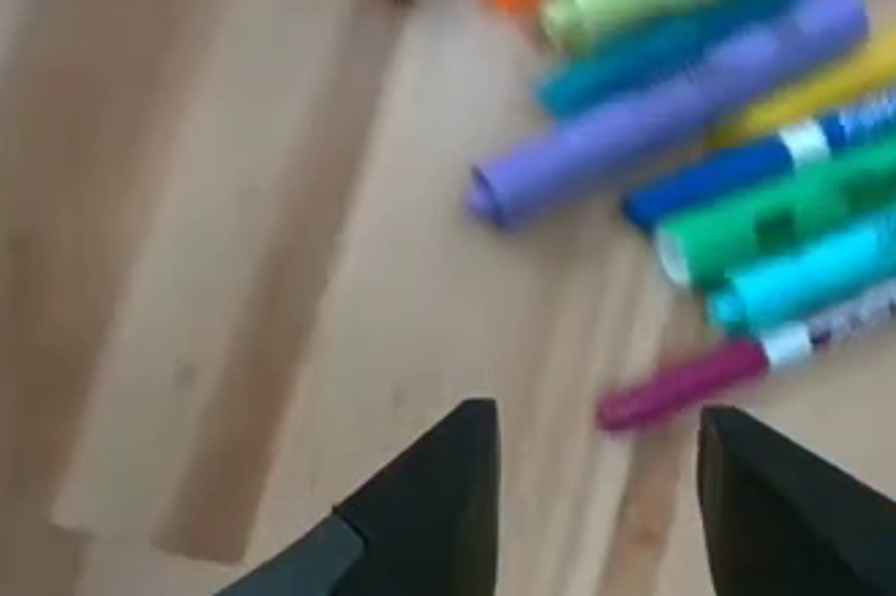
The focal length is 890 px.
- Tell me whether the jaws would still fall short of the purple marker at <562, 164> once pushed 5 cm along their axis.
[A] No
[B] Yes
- [B]
